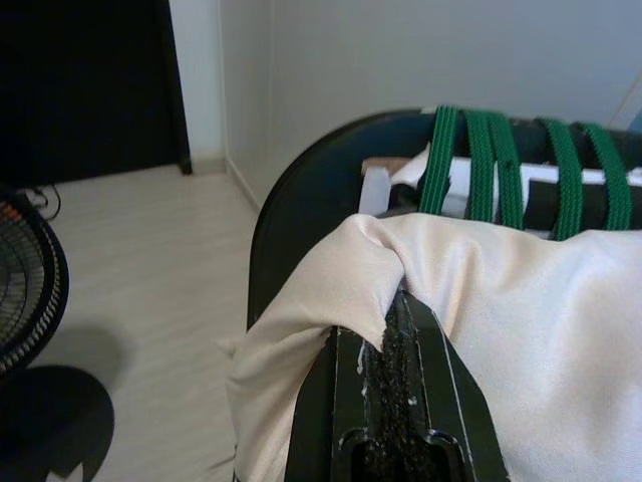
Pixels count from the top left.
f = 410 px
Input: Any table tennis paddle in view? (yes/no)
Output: no
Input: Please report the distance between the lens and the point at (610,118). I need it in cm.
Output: 34.5 cm
